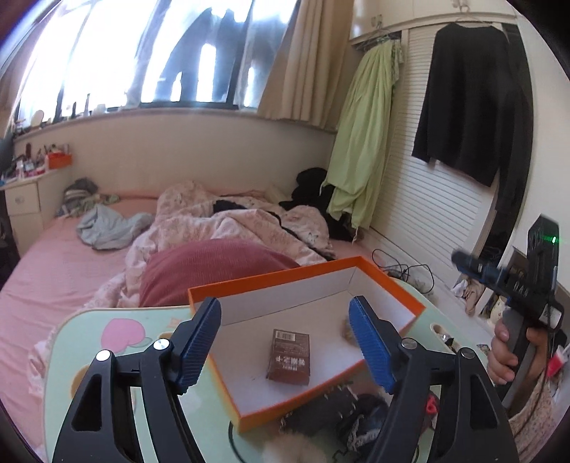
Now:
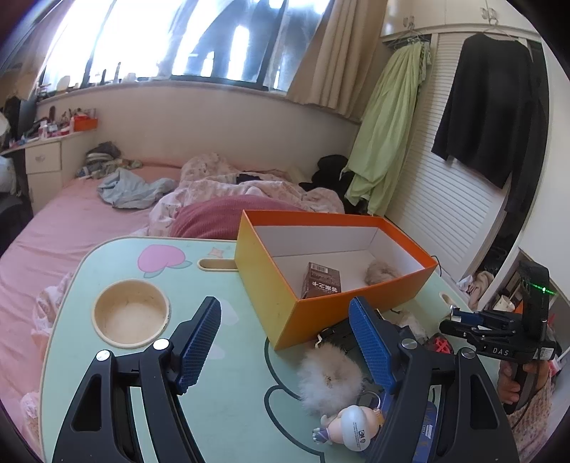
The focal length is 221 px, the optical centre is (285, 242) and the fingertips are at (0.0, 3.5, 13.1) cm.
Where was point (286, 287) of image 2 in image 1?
[229, 398]
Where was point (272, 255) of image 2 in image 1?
[237, 320]
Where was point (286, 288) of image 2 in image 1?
[230, 398]
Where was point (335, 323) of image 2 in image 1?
[300, 406]
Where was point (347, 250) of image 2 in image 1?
[322, 296]
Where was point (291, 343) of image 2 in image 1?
[255, 426]
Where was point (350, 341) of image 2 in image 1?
[317, 422]
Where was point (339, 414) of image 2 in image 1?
out of view
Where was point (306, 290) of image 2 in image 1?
[269, 368]
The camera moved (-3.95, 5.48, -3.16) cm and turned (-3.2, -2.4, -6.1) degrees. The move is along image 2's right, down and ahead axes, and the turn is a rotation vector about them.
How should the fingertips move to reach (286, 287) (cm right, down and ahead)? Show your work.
Same point in image 1: (229, 398)
Lens distortion: too large to triangulate
Depth: about 14.4 cm
Right of the camera = (x - centre x) * depth / focal length = (286 - 285) * 14.4 / 221 = 0.1 cm
Down from the camera = (y - centre y) * depth / focal length = (287 - 242) * 14.4 / 221 = 2.9 cm
Offset = (right, down, depth) - fingertips = (0.1, 2.9, 14.4) - (0.0, 3.5, 13.1) = (0.1, -0.6, 1.3) cm
Between the fingers? maybe
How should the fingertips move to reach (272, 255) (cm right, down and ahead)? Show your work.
Same point in image 1: (237, 320)
Lens distortion: too large to triangulate
Depth: about 27.4 cm
Right of the camera = (x - centre x) * depth / focal length = (272 - 285) * 27.4 / 221 = -1.6 cm
Down from the camera = (y - centre y) * depth / focal length = (255 - 242) * 27.4 / 221 = 1.6 cm
Offset = (right, down, depth) - fingertips = (-1.6, 1.6, 27.4) - (0.0, 3.5, 13.1) = (-1.6, -1.9, 14.3) cm
Between the fingers? no
